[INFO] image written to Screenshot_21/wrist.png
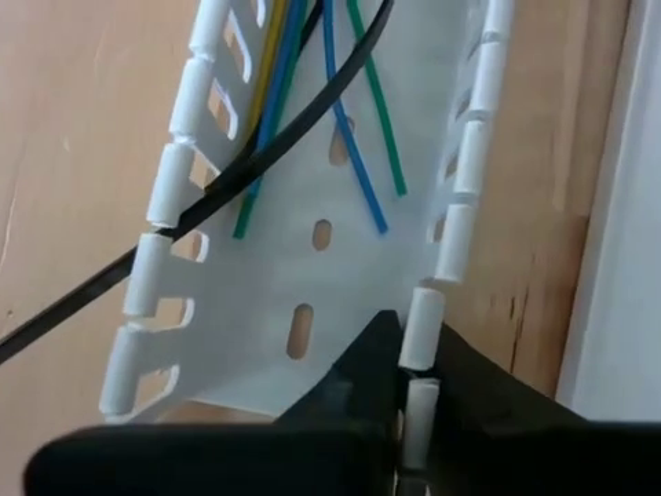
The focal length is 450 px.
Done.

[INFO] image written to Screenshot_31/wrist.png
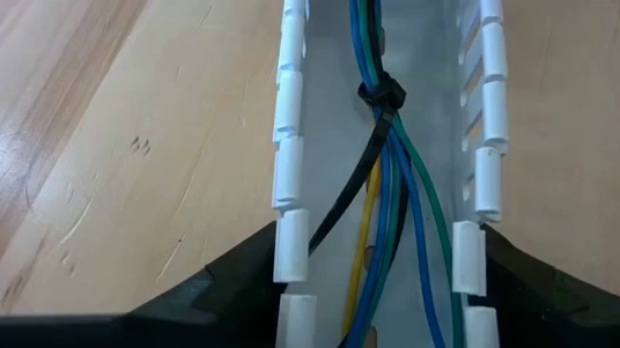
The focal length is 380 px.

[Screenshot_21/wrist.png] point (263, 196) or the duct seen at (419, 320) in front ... duct seen at (419, 320)
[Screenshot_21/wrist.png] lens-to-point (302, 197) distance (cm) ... 12.0
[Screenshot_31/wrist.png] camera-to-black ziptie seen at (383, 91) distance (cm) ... 11.3
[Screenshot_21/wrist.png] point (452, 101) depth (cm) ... 12.4
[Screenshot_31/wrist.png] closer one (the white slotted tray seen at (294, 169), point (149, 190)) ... white slotted tray seen at (294, 169)
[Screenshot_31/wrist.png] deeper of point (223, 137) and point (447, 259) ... point (223, 137)
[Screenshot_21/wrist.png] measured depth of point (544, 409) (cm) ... 5.8
